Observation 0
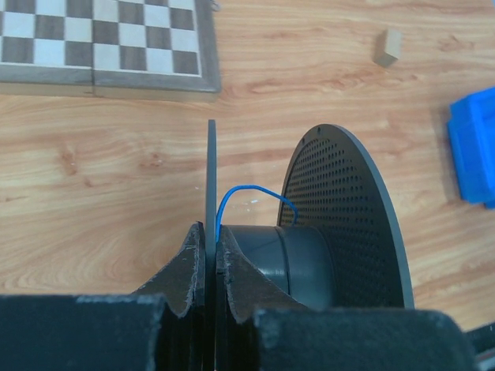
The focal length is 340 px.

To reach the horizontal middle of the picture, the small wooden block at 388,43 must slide left.
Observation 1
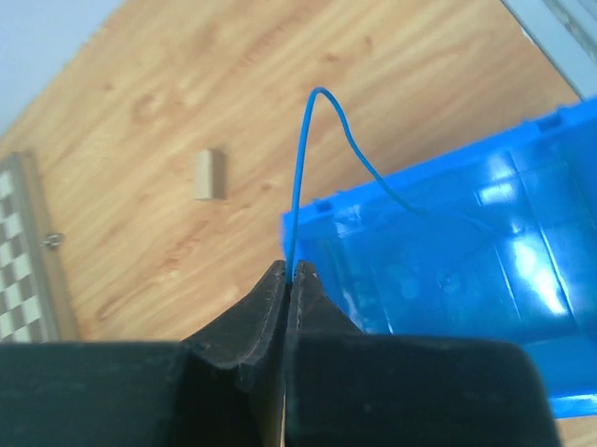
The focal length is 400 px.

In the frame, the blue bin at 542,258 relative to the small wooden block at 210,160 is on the right.
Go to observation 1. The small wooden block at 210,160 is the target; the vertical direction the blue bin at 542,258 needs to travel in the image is up.
